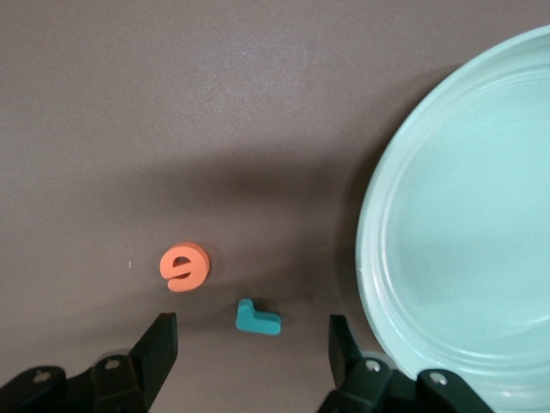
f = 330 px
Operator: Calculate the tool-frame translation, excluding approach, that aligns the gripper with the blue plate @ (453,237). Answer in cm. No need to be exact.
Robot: You'd move 11cm right and 4cm up.
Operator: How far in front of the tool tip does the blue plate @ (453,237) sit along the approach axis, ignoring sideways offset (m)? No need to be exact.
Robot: Close to 0.02m.
